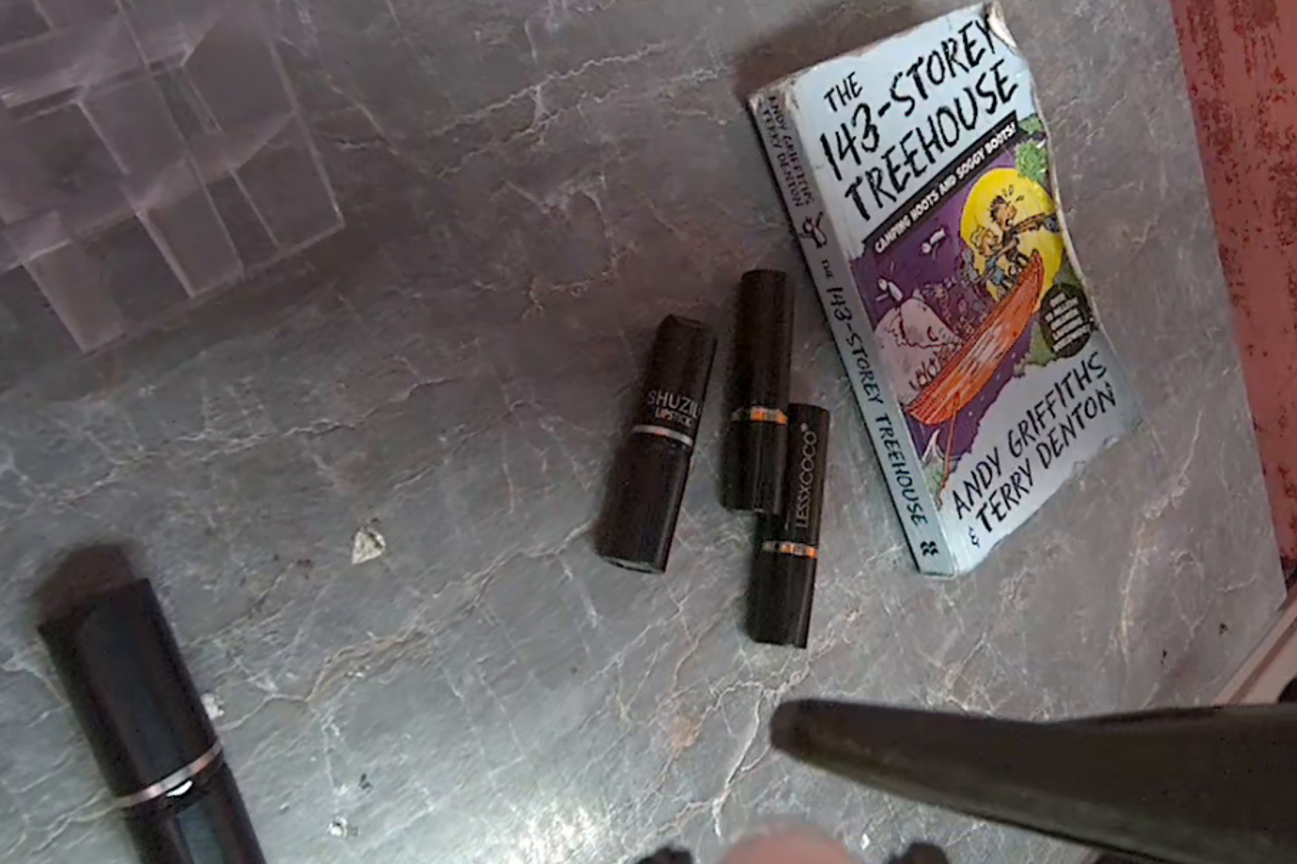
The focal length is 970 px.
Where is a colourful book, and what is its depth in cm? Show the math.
Location: (900, 135)
Edge pixels: (872, 45), (1035, 509)
Size in pixels = √((1035 - 872)² + (509 - 45)²) = 492 px
Physical size ≈ 19.4 cm
Distance = focal length · physical size / size in pixels = 970 · 19.4 / 492 = 38.2 cm
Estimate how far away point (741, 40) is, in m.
0.367
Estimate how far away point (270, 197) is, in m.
0.242
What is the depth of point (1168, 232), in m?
0.613
